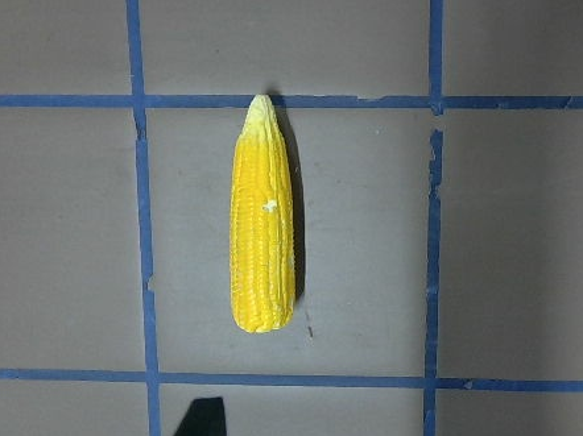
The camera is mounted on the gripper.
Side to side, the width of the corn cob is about 1.8 inches.
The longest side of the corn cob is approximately 7.3 inches.
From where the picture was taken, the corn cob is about 18.4 inches away.
